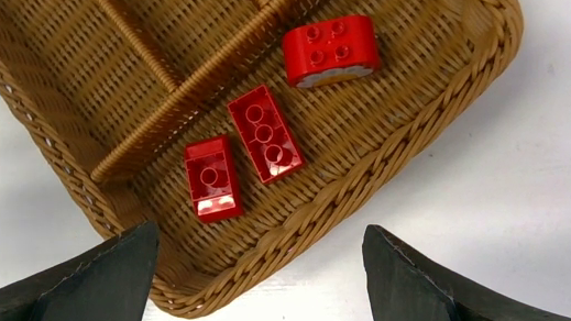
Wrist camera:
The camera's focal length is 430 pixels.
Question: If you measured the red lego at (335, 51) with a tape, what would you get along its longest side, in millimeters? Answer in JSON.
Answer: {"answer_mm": 60}

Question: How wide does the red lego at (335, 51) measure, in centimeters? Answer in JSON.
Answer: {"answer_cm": 4.0}

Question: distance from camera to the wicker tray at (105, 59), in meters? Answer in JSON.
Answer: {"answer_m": 0.358}

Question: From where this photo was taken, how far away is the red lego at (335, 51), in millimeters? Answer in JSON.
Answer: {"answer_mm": 273}

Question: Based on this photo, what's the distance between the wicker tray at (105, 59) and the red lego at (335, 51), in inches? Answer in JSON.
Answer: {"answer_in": 7.8}

